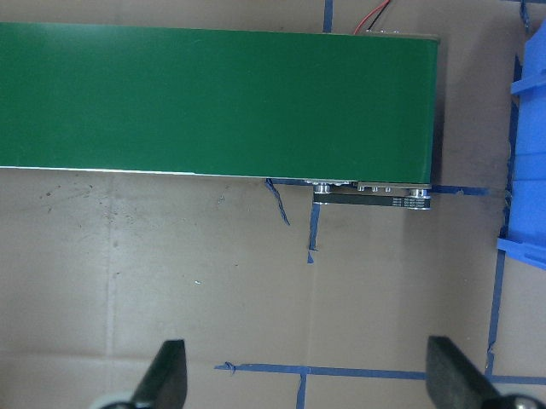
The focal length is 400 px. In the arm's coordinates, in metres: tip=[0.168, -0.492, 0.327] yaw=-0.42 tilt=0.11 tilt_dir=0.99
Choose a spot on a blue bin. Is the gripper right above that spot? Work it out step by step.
Blue bin: pixel (524, 243)
Spot straight below the gripper: (281, 251)
Gap right in the image ≈ 0.272 m
Gap up in the image ≈ 0.007 m
Image right, in the arm's axes = (cos(yaw), sin(yaw)) = (cos(-0.42), sin(-0.42)) = (0.913, -0.408)
Image up, in the arm's axes = (-sin(yaw), cos(yaw)) = (0.408, 0.913)
Move = gap right * image right + gap up * image up = 0.272 * (0.913, -0.408) + 0.007 * (0.408, 0.913) = (0.251, -0.105) m
New position = tip + move = (0.168, -0.492) + (0.251, -0.105) = (0.419, -0.597) m
Length of the move = sqrt(0.251^2 + (-0.105)^2) = 0.272 m
Lined up (within 0.02 m)? 0.272 >= 0.02, so no
